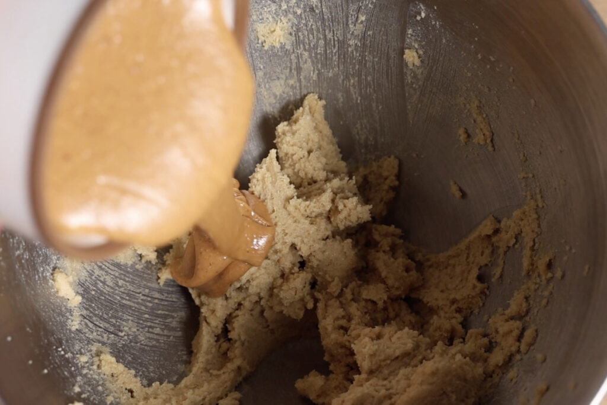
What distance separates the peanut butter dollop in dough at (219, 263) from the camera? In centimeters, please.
It's 33.6 cm away.
